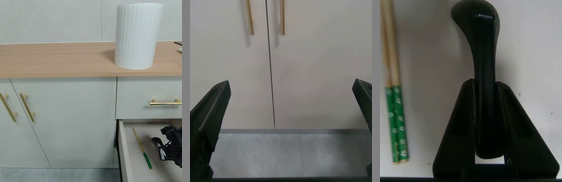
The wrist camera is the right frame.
<question>How far into the scene is the spot at (x=434, y=17), counting from the camera, in centimetres? Tell me briefly.</question>
<answer>It's 17.5 cm away.</answer>
<question>How far into the scene is the spot at (x=396, y=40), counting from the camera, in centimetres? Tell me briefly.</question>
<answer>It's 17.2 cm away.</answer>
<question>How far into the scene is the spot at (x=451, y=23), counting from the camera, in centimetres? Tell me briefly.</question>
<answer>It's 17.5 cm away.</answer>
<question>How far into the scene is the spot at (x=400, y=43), counting from the camera, in centimetres? Tell me briefly.</question>
<answer>It's 17.2 cm away.</answer>
<question>How far into the scene is the spot at (x=546, y=21), counting from the camera, in centimetres? Tell me briefly.</question>
<answer>It's 17.9 cm away.</answer>
